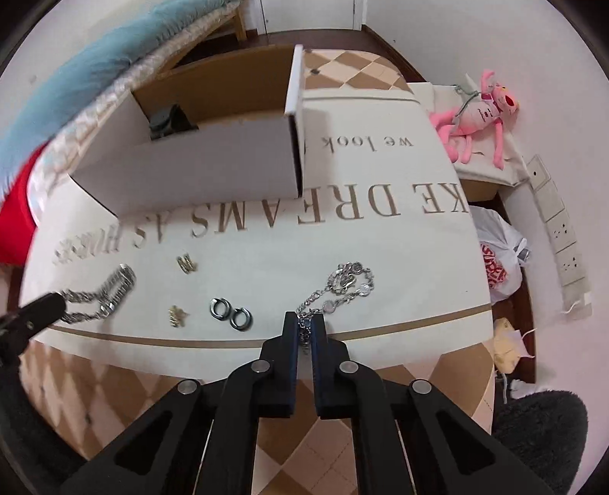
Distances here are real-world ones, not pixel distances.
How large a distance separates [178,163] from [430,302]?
0.578 feet

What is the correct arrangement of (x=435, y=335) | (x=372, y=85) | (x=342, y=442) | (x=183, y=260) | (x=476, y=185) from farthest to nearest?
(x=476, y=185)
(x=372, y=85)
(x=183, y=260)
(x=435, y=335)
(x=342, y=442)

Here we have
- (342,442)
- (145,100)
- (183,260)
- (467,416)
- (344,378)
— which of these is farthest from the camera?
(145,100)

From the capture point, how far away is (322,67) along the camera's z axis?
0.250m

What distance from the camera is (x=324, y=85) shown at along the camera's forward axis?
0.745 ft

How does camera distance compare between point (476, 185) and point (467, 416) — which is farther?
point (476, 185)

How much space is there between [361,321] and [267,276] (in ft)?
0.204

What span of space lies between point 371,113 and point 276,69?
0.101 meters

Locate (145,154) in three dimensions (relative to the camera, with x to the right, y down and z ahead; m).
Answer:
(-0.094, -0.057, 0.110)

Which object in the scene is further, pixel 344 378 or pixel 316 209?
pixel 316 209

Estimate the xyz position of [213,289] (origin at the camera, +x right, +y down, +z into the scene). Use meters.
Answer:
(-0.058, 0.026, 0.141)

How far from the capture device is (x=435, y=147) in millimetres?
183

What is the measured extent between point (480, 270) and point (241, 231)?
0.567ft

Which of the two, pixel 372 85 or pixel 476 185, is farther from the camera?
pixel 476 185

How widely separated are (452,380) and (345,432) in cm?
7.3

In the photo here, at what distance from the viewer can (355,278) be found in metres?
0.139

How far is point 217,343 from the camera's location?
0.419ft

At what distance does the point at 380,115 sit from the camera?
0.660 ft

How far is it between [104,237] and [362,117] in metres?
0.273

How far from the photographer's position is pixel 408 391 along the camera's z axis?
0.212 feet

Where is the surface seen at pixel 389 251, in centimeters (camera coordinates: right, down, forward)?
(5.5, 0.2, 14.5)

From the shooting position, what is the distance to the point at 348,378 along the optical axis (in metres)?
0.072

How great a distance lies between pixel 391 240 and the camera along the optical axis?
0.486 ft
